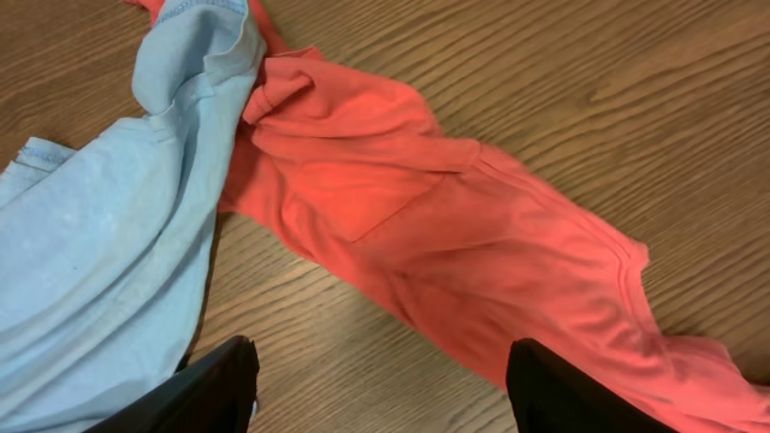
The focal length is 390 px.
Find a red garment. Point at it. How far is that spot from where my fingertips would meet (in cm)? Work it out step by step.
Where the fingertips would meet: at (380, 358), depth ≈ 9.5 cm
Red garment: at (400, 203), depth ≈ 29.6 cm
Forward = object depth - fingertip depth = 29.6 - 9.5 = 20.1 cm
Right of the fingertips ≈ 1.4 cm
Down from the fingertips ≈ -4.3 cm
Total distance = √(forward² + right² + down²) = √(20.1² + 1.4² + (-4.3)²) = 20.6 cm
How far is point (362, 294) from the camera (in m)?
0.302
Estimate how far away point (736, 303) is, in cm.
30.4
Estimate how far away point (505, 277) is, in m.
0.289
